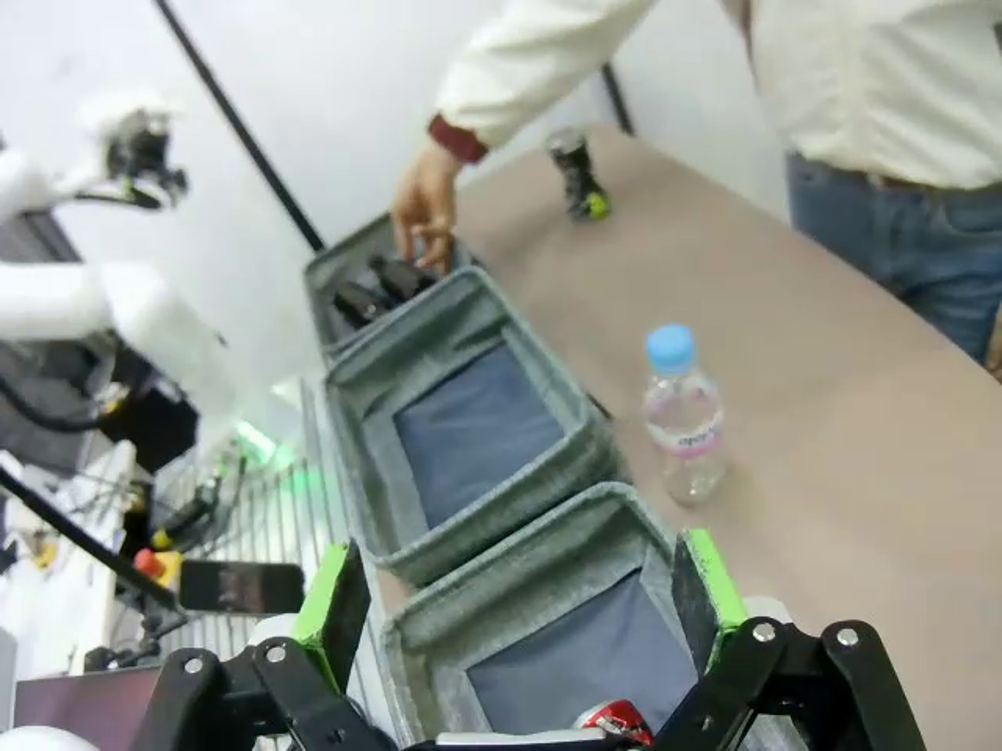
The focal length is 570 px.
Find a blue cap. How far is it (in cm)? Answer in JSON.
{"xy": [669, 343], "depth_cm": 34.8}
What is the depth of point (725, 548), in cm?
41.4
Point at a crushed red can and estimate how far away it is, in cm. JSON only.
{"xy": [617, 715], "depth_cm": 33.3}
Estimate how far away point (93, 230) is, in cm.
138.3
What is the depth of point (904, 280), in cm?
53.4
